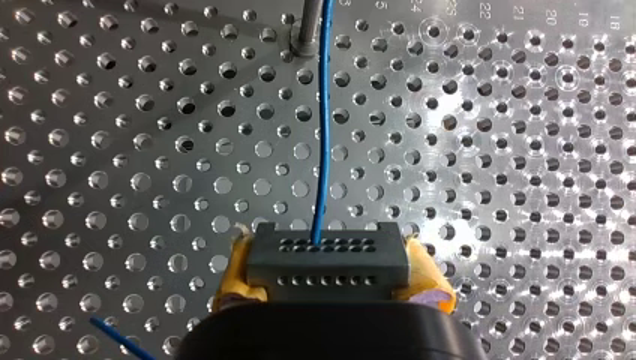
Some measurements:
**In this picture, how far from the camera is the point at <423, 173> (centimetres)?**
24.6 centimetres.

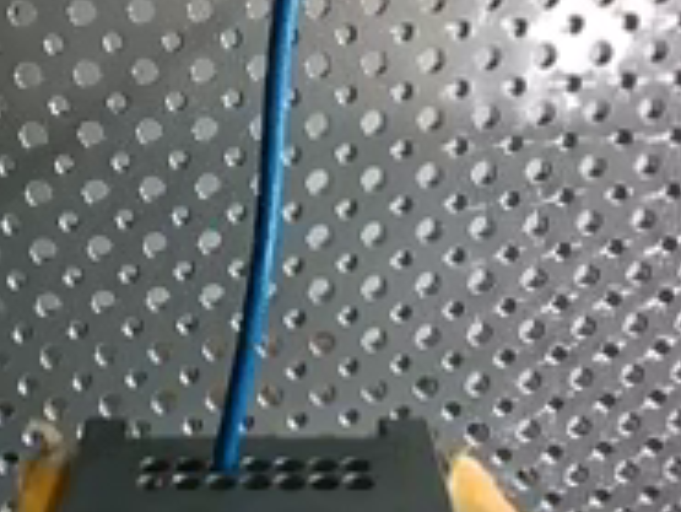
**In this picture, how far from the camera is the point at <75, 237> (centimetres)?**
38.9 centimetres.

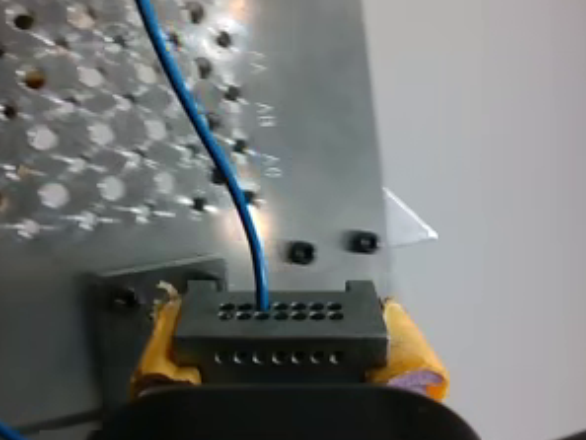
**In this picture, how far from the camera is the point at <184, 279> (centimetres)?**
21.9 centimetres.

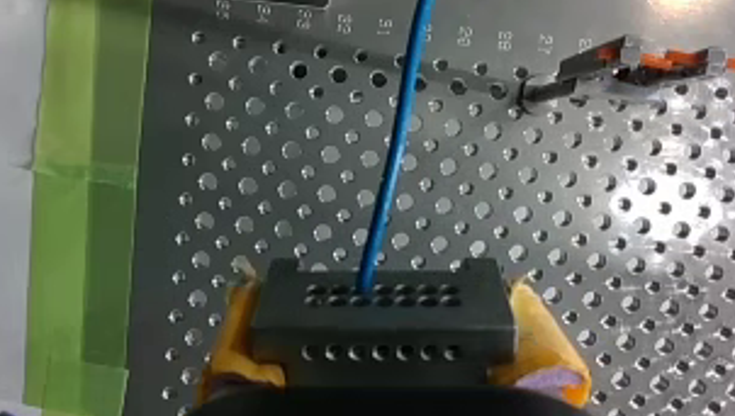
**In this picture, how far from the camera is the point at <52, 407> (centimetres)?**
37.7 centimetres.

